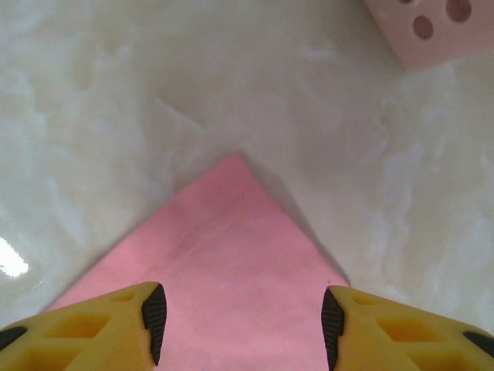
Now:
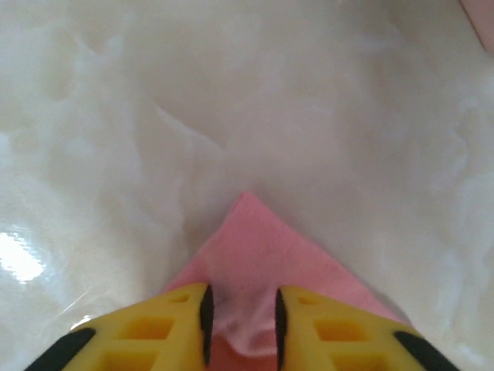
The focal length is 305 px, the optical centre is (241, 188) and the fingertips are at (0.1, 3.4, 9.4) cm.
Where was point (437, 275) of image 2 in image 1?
[368, 230]
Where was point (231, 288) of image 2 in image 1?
[197, 231]
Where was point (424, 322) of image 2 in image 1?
[358, 269]
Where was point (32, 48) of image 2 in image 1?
[64, 52]
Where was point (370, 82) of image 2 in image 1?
[314, 82]
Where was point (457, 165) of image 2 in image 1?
[381, 146]
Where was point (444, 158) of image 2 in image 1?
[371, 140]
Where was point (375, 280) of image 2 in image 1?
[318, 235]
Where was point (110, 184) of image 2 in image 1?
[120, 153]
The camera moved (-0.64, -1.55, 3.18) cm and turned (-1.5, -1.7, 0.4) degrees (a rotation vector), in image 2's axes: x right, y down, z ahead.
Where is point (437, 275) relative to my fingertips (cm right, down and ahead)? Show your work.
In image 1: (368, 230)
Lens distortion: small
With the camera's turn undone = (368, 230) rotated by (1.5, 1.7, -0.4) degrees = (379, 221)
Disparity in x = 379 − 437 = -58 px
Pixels from centre = 379 − 241 = 138 px
Depth = (focal length × move right − pixels from centre × move ahead) / disparity = (305 × (-0.64) − 138 × 3.18) / (-58) = (-195.2 − 438.84) / (-58) = -634.04 / (-58) = 10.9 cm
Right of the camera = (x − centre x) × depth / focal length = (437 − 241) × 10.9 / 305 = 7.0 cm
Down from the camera = (y − centre y) × depth / focal length = (275 − 188) × 10.9 / 305 = 3.1 cm
Offset = (right, down, depth) − fingertips = (7.0, 3.1, 10.9) − (0.1, 3.4, 9.4) = (6.9, -0.3, 1.5) cm
Between the fingers? no
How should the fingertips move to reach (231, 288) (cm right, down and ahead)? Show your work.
In image 1: (197, 231)
Lens distortion: small
With the camera's turn undone = (197, 231) rotated by (1.5, 1.7, -0.4) degrees = (207, 223)
Disparity in y = 223 − 288 = -65 px
Pixels from centre = 223 − 188 = 35 px
Depth = (focal length × move down − pixels from centre × move ahead) / disparity = (305 × (-1.55) − 35 × 3.18) / (-65) = (-472.75 − 111.3) / (-65) = -584.05 / (-65) = 9.0 cm
Right of the camera = (x − centre x) × depth / focal length = (231 − 241) × 9.0 / 305 = -0.3 cm
Down from the camera = (y − centre y) × depth / focal length = (288 − 188) × 9.0 / 305 = 3.0 cm
Offset = (right, down, depth) − fingertips = (-0.3, 3.0, 9.0) − (0.1, 3.4, 9.4) = (-0.4, -0.4, -0.4) cm
Between the fingers? yes
